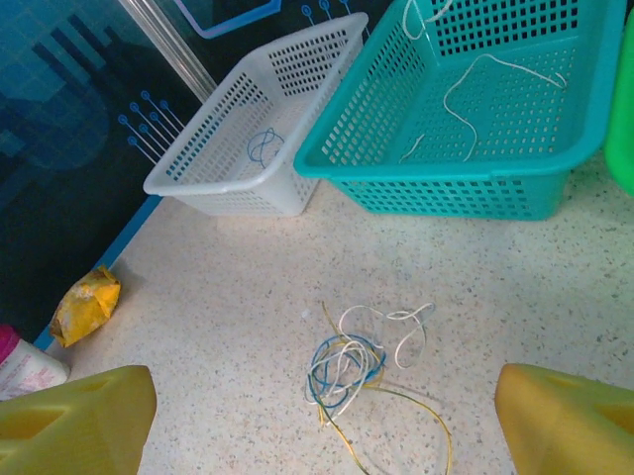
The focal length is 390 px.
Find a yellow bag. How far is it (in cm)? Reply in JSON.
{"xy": [87, 302], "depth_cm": 56.3}
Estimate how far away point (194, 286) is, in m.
0.531
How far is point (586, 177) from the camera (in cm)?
34.8
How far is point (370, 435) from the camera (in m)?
0.303
